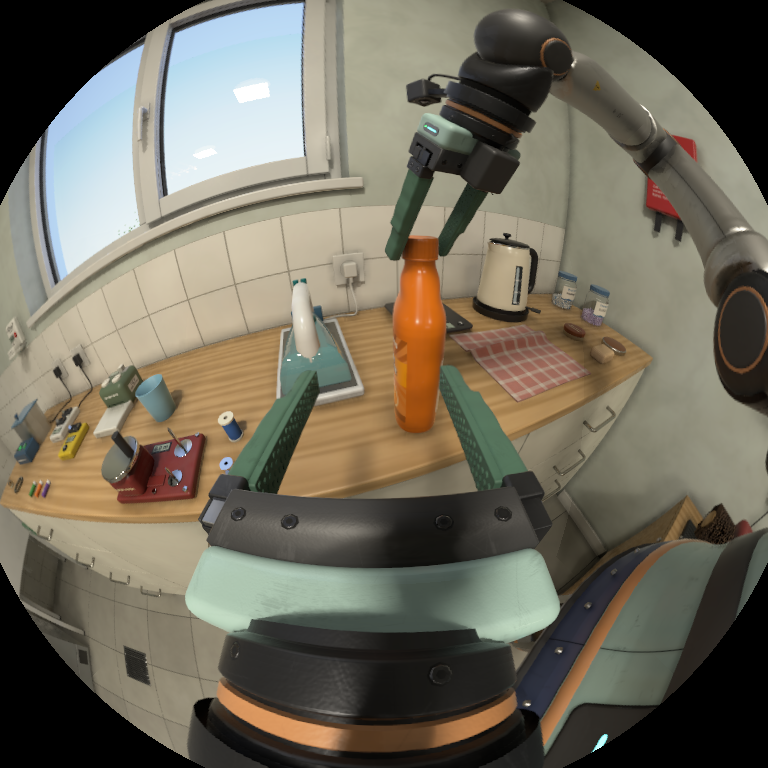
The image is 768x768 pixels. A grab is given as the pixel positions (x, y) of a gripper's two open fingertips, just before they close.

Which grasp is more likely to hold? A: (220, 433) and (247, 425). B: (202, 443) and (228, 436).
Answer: A

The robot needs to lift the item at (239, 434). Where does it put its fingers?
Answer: [[221, 439], [245, 423]]

